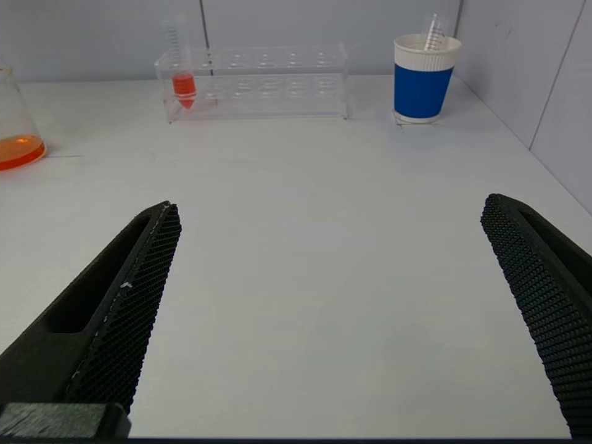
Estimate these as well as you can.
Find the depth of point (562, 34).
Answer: 38.6 cm
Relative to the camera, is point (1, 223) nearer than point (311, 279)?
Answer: No
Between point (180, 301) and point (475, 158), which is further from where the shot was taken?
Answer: Point (475, 158)
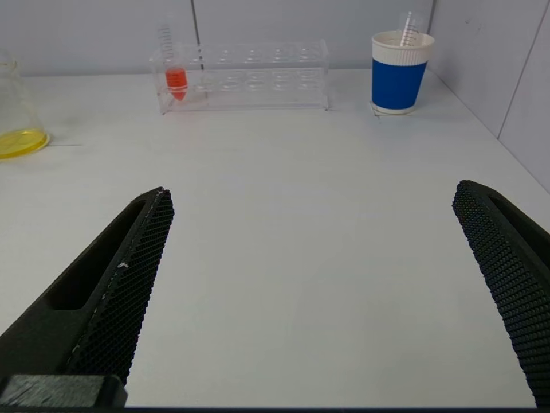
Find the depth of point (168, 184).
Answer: 38.8 cm
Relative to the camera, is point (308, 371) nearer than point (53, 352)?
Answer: No
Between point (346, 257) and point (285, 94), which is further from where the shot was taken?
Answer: Point (285, 94)
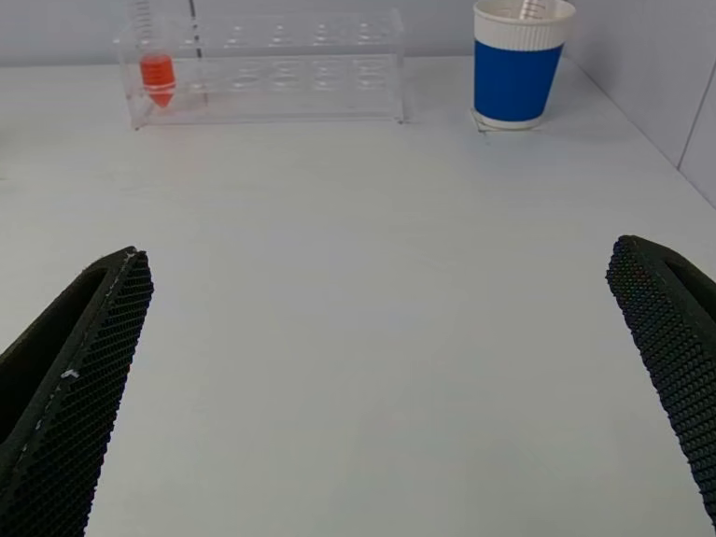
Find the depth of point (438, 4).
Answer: 65.9 cm
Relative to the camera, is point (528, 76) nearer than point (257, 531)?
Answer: No
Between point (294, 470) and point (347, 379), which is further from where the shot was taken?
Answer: Point (347, 379)
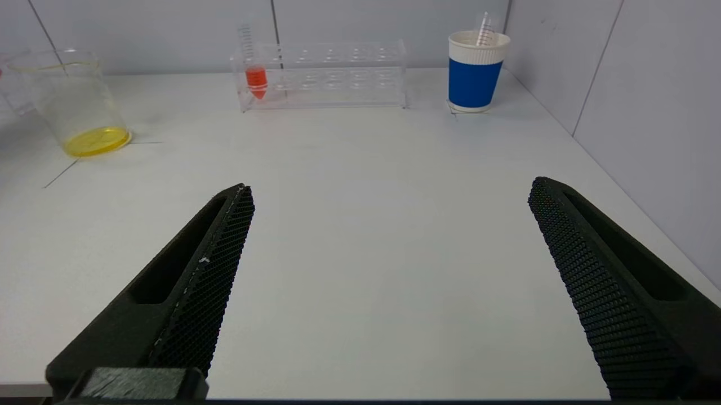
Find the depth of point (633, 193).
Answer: 34.7 cm
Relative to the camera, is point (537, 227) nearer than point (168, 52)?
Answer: Yes
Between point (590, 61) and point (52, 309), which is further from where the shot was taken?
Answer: Point (590, 61)
